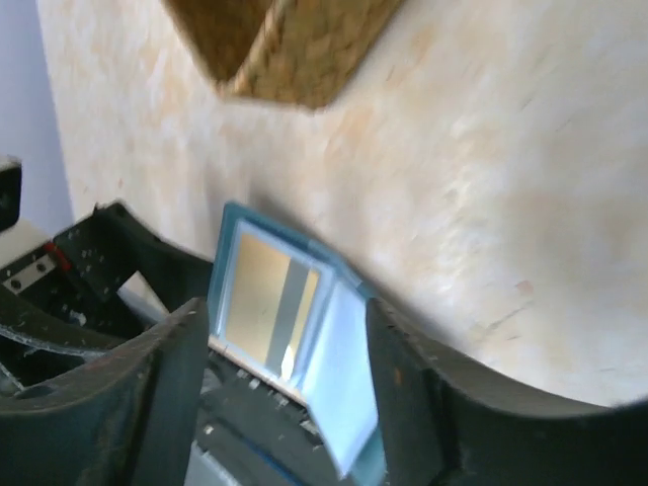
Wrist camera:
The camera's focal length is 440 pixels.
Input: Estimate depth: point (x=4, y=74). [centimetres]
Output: 57.2
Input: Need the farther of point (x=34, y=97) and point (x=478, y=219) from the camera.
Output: point (x=34, y=97)
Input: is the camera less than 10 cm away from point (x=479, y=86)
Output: No.
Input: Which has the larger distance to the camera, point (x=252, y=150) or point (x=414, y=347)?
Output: point (x=252, y=150)
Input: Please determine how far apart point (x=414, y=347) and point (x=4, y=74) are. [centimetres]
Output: 70.7
